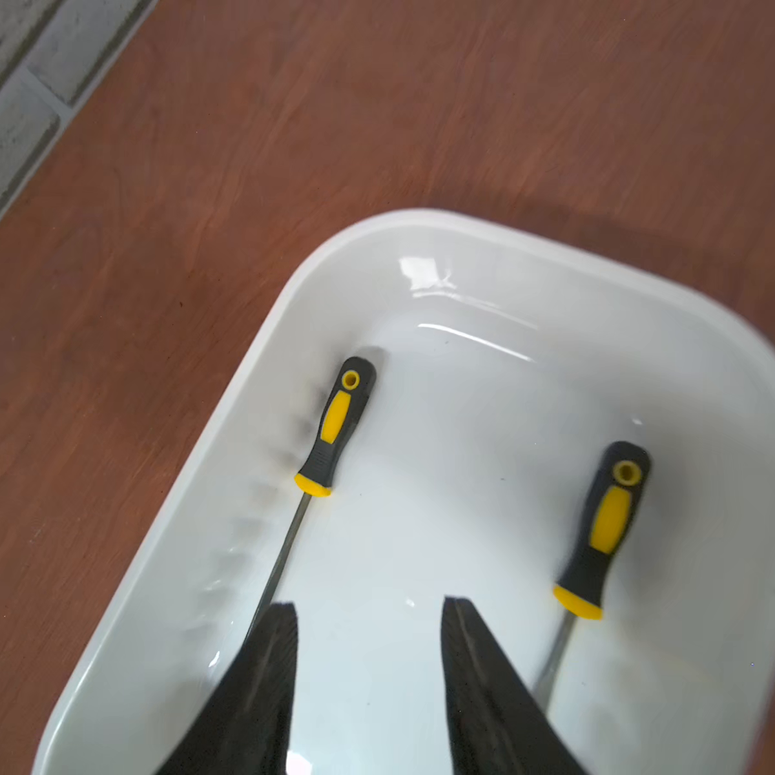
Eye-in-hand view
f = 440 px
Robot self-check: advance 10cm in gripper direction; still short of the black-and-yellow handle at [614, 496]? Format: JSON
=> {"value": false}
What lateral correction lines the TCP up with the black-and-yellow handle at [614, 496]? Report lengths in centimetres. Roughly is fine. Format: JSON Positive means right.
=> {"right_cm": 8}
